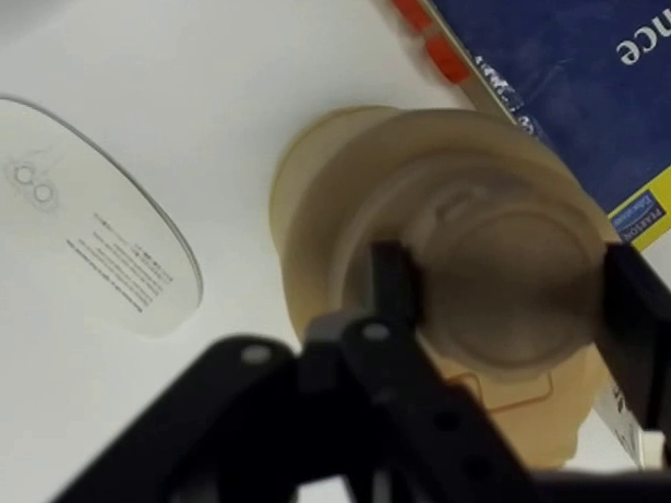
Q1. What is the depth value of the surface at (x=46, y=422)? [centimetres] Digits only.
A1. 42.9

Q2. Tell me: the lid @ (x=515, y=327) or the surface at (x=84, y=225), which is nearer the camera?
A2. lid @ (x=515, y=327)

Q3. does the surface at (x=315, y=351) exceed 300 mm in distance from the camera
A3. nope

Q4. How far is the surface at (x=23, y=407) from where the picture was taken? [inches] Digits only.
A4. 16.8

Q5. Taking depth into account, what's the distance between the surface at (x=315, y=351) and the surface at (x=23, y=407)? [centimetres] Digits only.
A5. 34.5

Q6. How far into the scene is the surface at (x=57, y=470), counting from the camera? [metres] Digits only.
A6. 0.434

